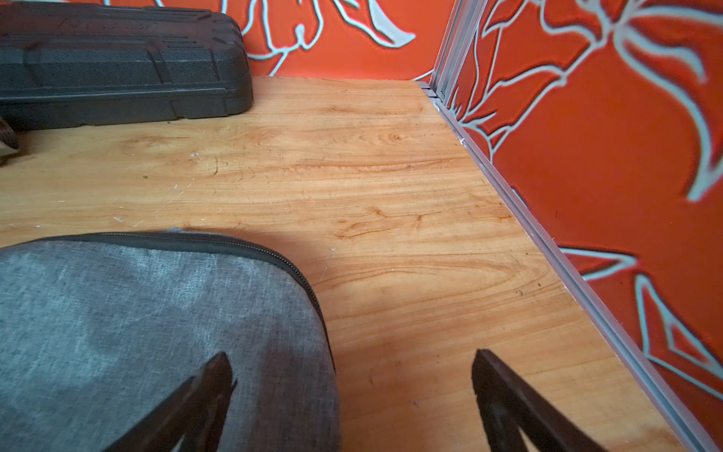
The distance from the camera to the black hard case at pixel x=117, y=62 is 9.0 inches.
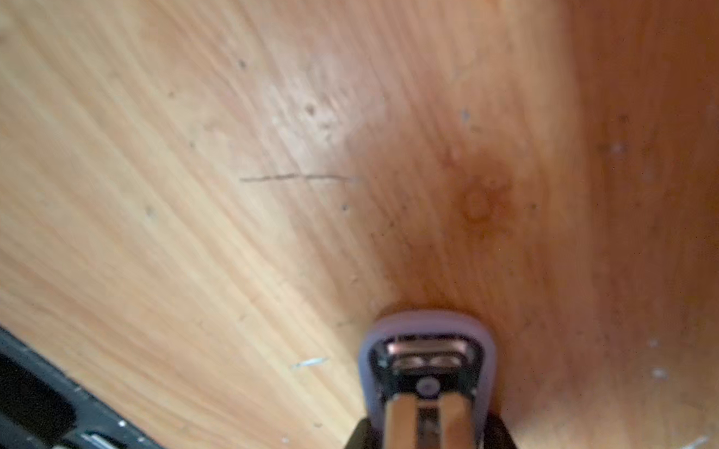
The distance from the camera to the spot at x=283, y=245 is 2.9 inches.
